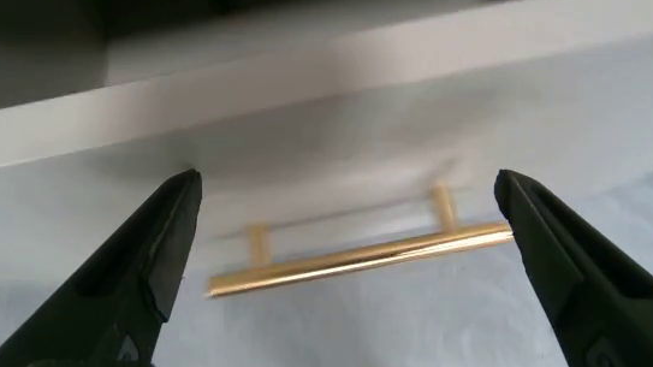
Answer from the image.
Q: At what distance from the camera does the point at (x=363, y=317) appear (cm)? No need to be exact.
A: 62 cm
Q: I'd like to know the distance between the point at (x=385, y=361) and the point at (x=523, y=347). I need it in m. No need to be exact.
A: 0.22 m
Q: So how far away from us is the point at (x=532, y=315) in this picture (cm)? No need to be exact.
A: 61 cm
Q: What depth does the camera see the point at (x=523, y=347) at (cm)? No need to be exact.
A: 60 cm
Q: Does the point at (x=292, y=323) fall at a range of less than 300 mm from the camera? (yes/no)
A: No
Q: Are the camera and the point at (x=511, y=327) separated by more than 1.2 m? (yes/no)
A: No
